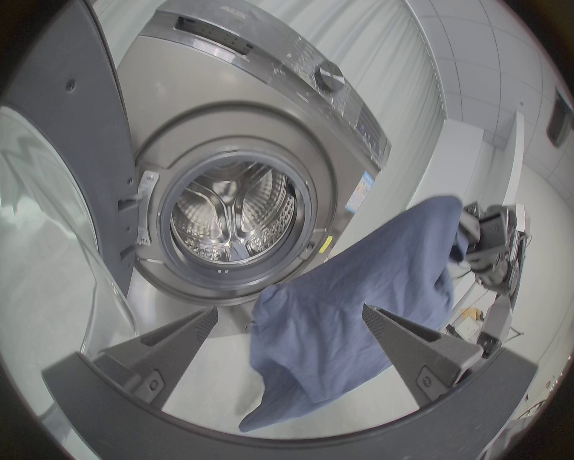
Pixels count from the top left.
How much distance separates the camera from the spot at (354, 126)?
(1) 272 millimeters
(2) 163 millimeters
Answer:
1
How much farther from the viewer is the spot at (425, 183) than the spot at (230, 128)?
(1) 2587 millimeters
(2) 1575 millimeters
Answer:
2
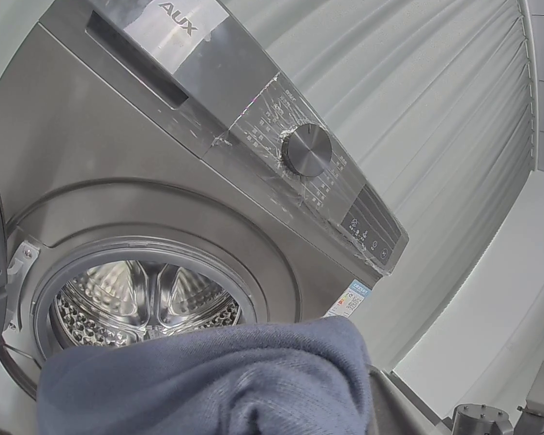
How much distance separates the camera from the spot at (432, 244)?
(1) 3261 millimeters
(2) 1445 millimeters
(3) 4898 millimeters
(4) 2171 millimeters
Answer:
2
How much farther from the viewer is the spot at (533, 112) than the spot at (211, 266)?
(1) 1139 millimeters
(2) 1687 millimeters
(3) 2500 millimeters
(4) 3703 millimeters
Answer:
1
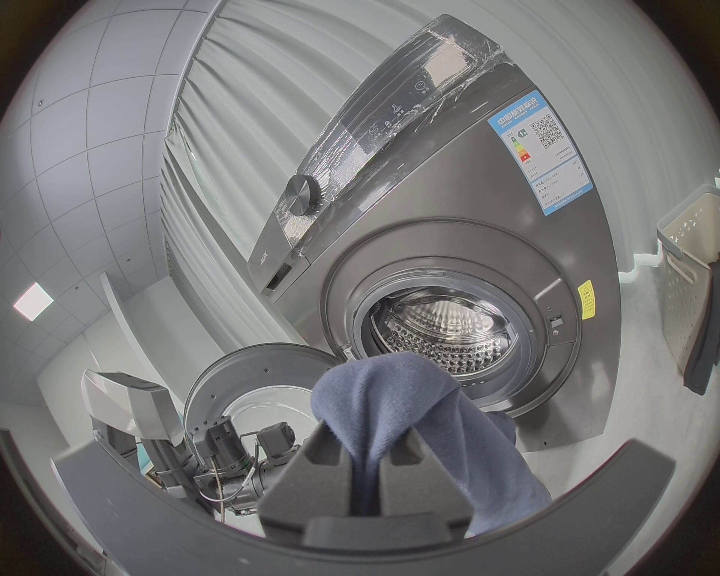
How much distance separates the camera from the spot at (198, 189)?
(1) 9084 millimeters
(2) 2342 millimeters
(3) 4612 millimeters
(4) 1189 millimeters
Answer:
4
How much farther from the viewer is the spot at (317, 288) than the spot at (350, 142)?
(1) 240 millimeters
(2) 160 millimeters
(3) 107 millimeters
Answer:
2
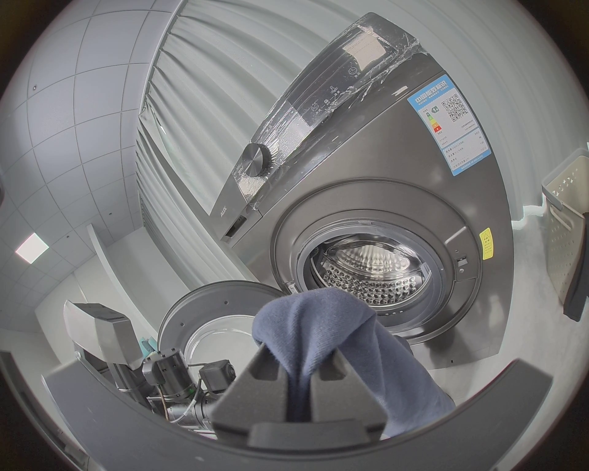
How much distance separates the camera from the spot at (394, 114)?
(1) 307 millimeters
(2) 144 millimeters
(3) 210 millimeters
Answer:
2
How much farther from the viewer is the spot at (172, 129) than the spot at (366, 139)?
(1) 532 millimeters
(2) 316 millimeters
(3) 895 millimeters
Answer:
3
